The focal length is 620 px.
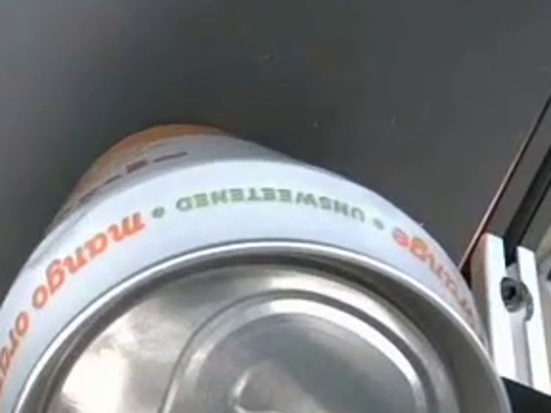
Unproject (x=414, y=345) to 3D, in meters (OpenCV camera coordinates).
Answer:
(0.015, 0.016, 0.072)

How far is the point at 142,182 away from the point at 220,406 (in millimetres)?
28

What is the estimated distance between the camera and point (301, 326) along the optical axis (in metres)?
0.068

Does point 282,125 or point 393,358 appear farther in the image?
point 282,125

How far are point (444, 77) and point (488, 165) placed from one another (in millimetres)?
29

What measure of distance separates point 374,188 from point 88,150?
3.21 inches

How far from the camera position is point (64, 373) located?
0.208 feet

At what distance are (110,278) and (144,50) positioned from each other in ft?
0.374

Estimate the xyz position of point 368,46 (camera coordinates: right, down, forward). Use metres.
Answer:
(0.024, -0.042, 0.179)

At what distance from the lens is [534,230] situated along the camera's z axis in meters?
0.202

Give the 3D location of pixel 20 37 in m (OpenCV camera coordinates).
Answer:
(-0.066, -0.044, 0.156)

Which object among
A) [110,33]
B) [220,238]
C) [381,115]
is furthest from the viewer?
[381,115]

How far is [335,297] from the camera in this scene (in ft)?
0.225

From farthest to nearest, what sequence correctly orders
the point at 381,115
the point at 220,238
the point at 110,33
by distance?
the point at 381,115
the point at 110,33
the point at 220,238

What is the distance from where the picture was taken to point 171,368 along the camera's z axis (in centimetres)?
6.6

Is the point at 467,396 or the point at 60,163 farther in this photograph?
the point at 60,163

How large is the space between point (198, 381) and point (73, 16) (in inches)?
4.83

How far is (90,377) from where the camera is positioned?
64mm

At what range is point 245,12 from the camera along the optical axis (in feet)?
0.555

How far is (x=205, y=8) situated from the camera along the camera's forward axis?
0.167 metres

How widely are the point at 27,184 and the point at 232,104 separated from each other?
0.197 feet

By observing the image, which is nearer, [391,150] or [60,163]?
[60,163]

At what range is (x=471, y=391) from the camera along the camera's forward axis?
74 mm
